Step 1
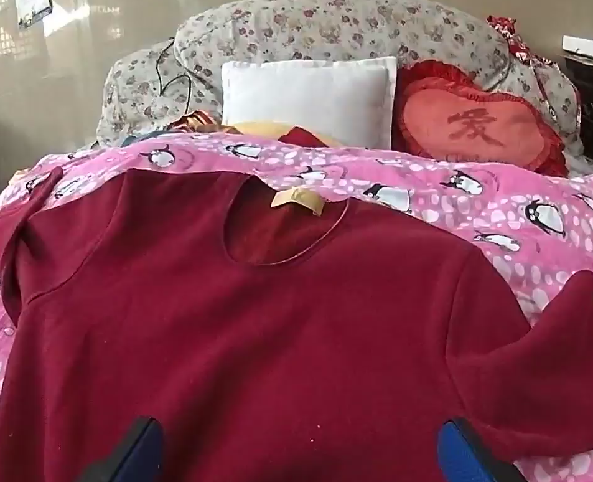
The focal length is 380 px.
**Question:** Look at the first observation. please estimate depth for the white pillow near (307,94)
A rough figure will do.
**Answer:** 801 mm.

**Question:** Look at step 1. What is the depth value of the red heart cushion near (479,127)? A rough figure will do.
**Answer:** 753 mm.

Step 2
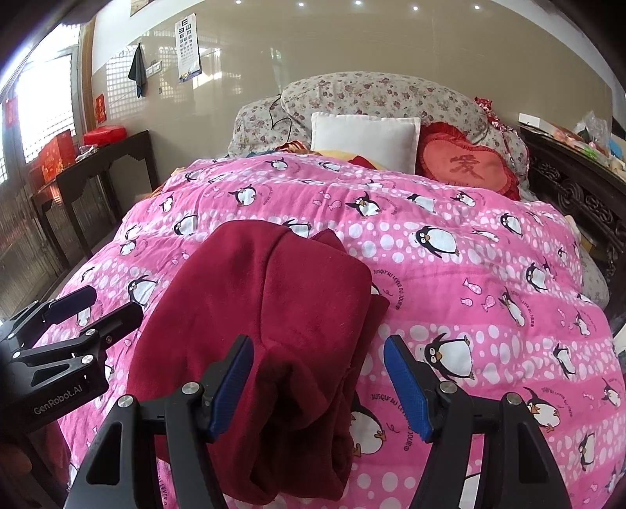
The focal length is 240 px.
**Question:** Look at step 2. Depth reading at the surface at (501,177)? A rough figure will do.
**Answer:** 597 mm.

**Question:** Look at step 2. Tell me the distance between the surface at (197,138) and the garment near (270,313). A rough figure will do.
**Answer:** 1587 mm.

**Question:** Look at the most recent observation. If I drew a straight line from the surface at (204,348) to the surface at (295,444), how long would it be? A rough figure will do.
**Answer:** 96 mm.

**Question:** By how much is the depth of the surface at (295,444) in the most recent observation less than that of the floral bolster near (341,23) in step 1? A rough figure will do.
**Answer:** 733 mm.

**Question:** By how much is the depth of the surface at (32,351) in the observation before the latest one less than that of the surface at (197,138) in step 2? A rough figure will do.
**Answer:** 1005 mm.

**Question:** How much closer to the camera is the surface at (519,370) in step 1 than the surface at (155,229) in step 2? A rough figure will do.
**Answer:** 183 mm.

